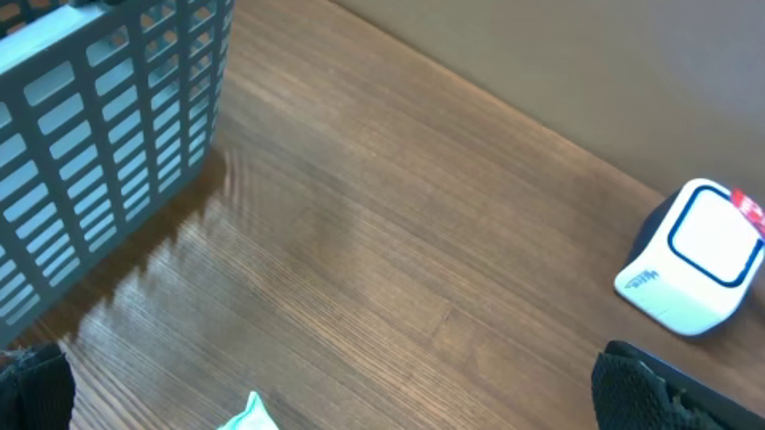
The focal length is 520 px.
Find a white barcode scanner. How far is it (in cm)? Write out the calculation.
Pixel: (697, 257)
Edge pixels: (655, 318), (731, 204)
Size in the image = √((731 − 655)² + (318 − 204)²) = 137 px
Actual size ≈ 12.9 cm
Depth = focal length × actual size ÷ size in the image = 520 × 12.9 ÷ 137 = 49.0 cm
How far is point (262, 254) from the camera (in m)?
0.472
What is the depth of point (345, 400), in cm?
41.4
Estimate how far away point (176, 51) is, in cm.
31.6
